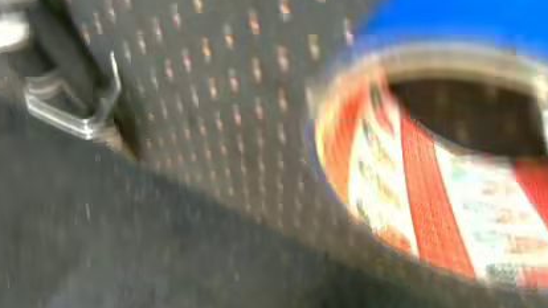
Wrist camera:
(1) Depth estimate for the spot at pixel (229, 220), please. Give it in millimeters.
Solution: 333 mm.
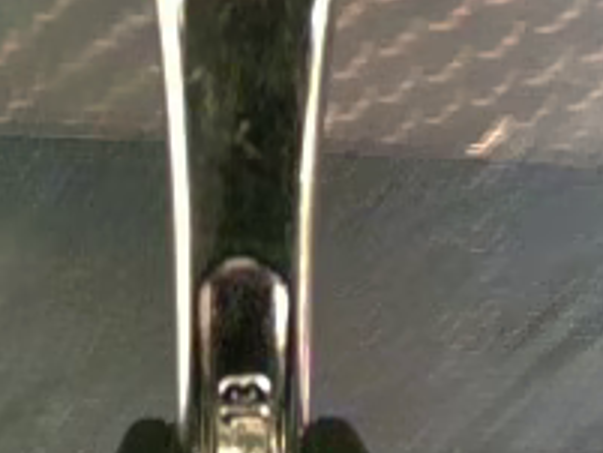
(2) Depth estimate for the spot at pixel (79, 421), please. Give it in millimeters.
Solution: 301 mm.
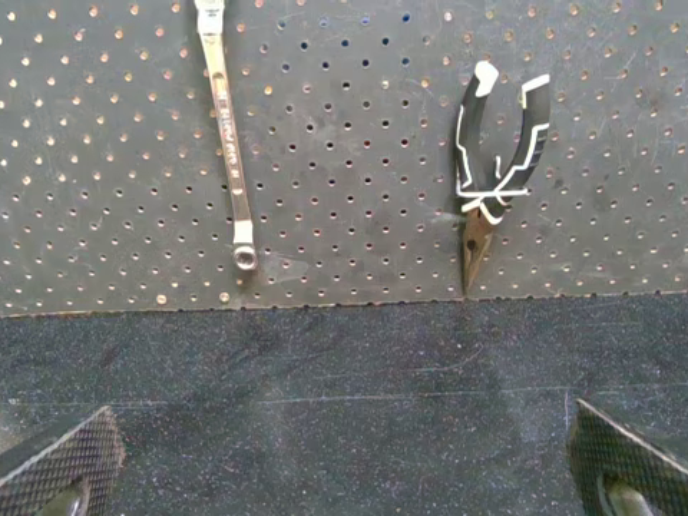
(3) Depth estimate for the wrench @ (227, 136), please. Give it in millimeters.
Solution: 306 mm.
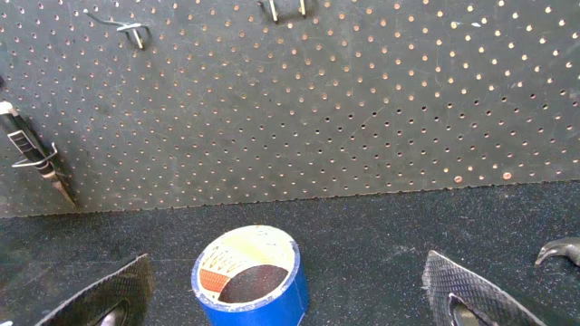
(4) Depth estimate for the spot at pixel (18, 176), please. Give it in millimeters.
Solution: 443 mm.
